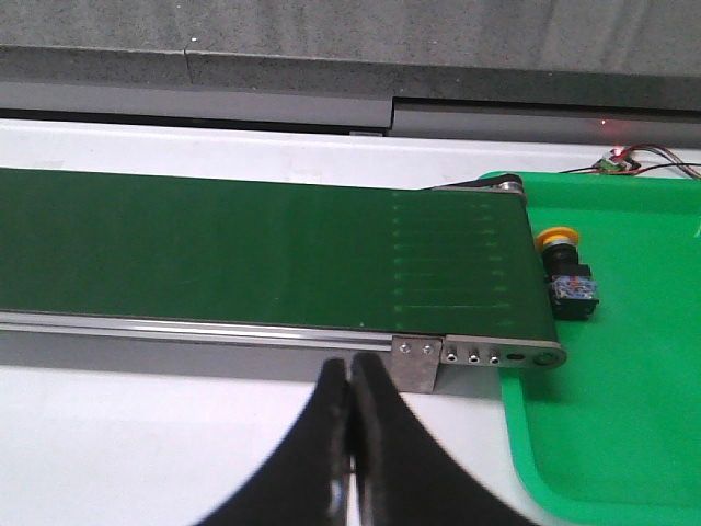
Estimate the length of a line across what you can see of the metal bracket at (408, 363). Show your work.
Physical size ≈ 3.3 cm
Opposite edges: (391, 362), (438, 365)
Apparent size = √((438 - 391)² + (365 - 362)²) = 47 px
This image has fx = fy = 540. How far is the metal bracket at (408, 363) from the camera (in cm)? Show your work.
Depth = focal length × physical size / apparent size = 540 × 3.3 / 47 = 37.9 cm
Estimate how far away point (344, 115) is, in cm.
62.0
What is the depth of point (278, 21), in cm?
61.4
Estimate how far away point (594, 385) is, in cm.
40.6
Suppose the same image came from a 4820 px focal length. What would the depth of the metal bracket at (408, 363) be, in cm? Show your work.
Depth = focal length × physical size / apparent size = 4820 × 3.3 / 47 = 338.4 cm
